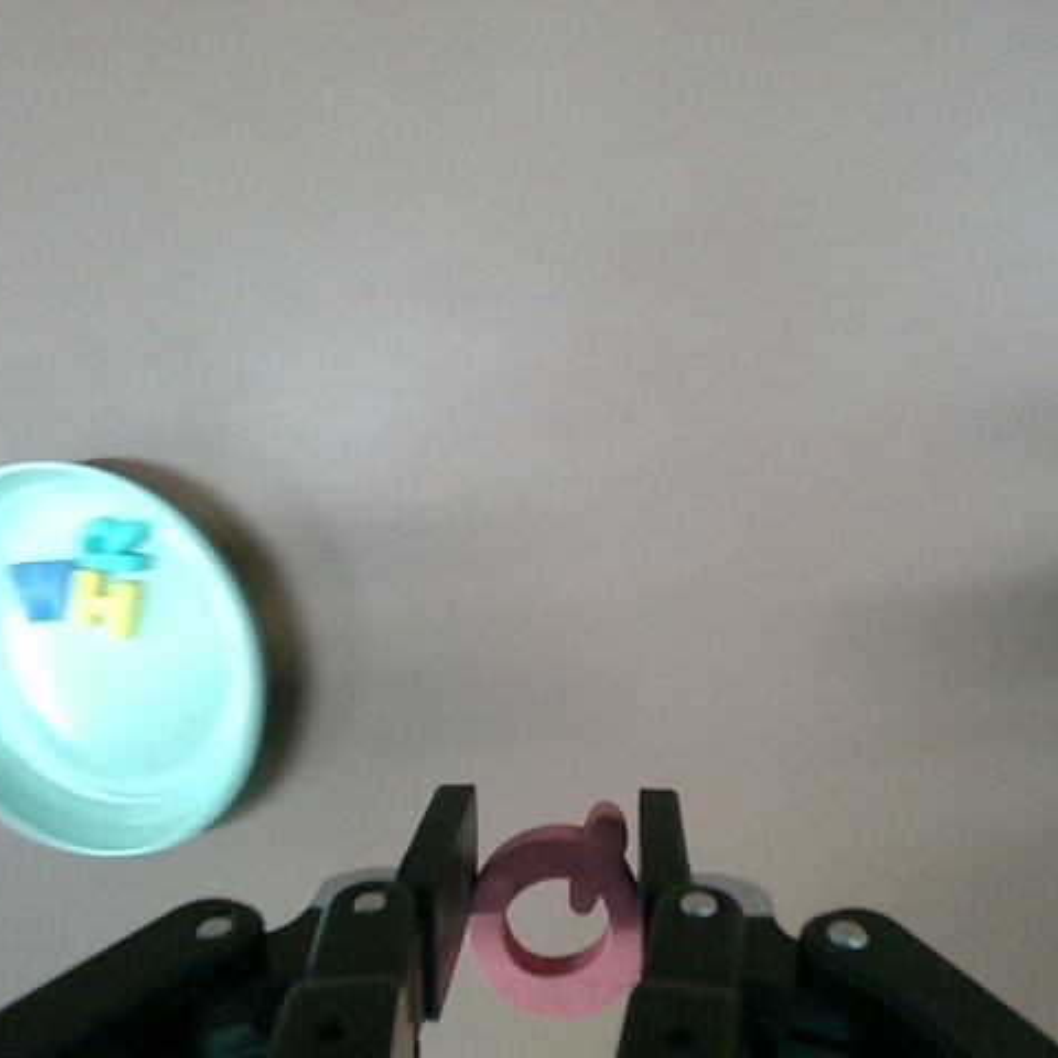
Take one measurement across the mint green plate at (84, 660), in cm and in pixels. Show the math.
True size ≈ 19.7 cm
Edges: (81, 466), (81, 851)
Apparent size = 851 − 466 = 385 px
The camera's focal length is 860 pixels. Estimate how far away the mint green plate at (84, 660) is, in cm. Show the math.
Depth = focal length × true size / apparent size = 860 × 19.7 / 385 = 44.0 cm
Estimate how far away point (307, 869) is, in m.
0.437
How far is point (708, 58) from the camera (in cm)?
33.3
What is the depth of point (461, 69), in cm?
35.1
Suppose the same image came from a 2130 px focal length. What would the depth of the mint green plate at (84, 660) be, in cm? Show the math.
Depth = focal length × true size / apparent size = 2130 × 19.7 / 385 = 109.0 cm
